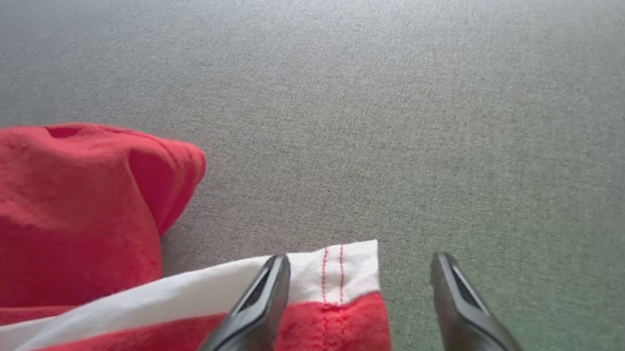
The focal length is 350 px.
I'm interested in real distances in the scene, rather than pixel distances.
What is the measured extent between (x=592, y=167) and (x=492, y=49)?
3.97 inches

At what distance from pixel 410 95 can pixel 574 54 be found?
99 millimetres

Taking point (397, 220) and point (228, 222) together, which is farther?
point (228, 222)

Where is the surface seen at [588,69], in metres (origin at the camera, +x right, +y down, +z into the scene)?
(0.154, -0.061, 0.188)

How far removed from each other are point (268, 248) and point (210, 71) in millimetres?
166

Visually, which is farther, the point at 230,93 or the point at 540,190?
the point at 230,93

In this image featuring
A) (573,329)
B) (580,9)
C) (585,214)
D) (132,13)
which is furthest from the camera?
(132,13)

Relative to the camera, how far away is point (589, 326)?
115 millimetres

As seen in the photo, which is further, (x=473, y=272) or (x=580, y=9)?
(x=580, y=9)

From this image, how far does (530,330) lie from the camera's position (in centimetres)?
12.1

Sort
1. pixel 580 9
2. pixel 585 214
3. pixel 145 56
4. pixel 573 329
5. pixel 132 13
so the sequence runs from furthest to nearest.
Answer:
pixel 132 13 > pixel 145 56 > pixel 580 9 > pixel 585 214 > pixel 573 329

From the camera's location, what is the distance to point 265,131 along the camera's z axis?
0.23 m

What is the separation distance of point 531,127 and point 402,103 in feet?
0.23

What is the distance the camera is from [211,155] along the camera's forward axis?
0.755ft

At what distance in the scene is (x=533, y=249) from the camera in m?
0.14

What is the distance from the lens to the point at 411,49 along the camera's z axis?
0.784ft

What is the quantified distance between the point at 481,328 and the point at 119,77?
1.117 ft

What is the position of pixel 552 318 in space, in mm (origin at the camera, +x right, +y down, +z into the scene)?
(95, 56, 121)

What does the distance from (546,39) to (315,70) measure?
147 millimetres

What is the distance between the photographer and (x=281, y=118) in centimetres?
23.1

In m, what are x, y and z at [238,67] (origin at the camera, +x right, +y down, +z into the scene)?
(-0.053, -0.078, 0.280)

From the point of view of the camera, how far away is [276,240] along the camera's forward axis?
0.589 feet

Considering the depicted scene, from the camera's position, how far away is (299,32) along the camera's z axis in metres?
0.29
